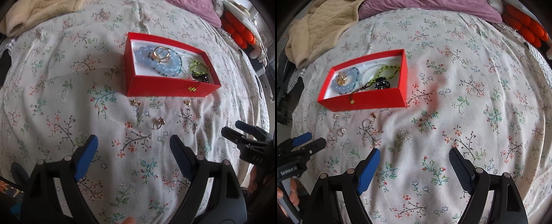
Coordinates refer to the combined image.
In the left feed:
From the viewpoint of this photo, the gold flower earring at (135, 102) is 16.6cm away.
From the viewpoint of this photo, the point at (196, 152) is 16.3cm away.
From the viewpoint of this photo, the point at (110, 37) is 19.1cm away.
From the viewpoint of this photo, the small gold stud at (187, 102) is 18.9cm away.
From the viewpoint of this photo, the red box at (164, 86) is 14.6cm away.
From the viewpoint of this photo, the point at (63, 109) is 14.3cm away.
